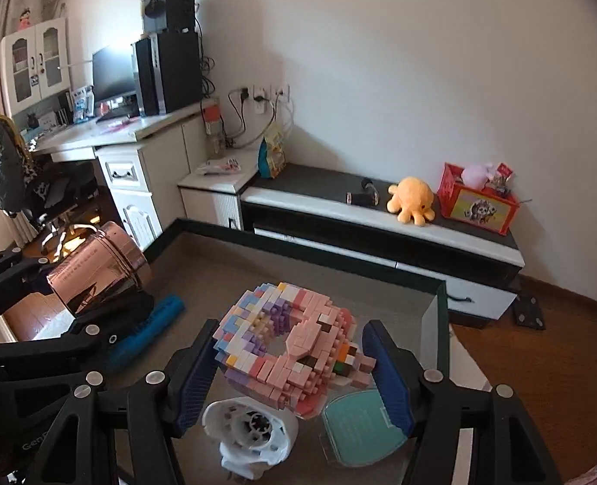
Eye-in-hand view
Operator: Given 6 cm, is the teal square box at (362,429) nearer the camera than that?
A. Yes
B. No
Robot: B. No
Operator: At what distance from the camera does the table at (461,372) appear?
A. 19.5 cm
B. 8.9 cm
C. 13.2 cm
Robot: A. 19.5 cm
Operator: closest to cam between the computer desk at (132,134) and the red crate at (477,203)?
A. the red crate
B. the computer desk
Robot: B. the computer desk
